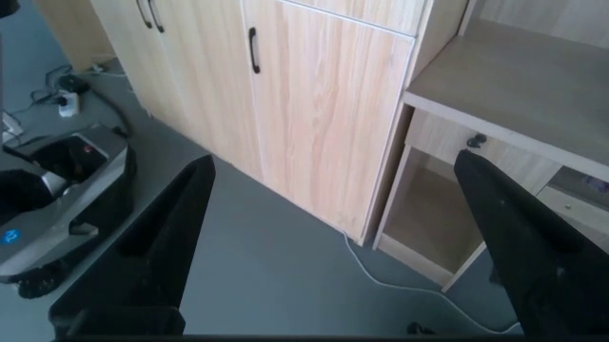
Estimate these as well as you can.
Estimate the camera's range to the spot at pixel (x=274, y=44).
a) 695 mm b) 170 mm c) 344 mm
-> a
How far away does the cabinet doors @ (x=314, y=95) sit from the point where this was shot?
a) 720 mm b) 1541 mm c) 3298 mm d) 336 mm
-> a
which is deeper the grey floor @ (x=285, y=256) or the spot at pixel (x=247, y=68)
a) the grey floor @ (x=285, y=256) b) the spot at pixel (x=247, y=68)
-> a
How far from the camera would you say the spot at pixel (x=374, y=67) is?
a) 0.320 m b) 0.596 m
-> b
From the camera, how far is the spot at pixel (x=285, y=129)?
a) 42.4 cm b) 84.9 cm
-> b
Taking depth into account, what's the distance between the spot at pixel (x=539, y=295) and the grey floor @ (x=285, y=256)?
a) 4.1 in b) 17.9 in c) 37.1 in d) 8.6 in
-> c
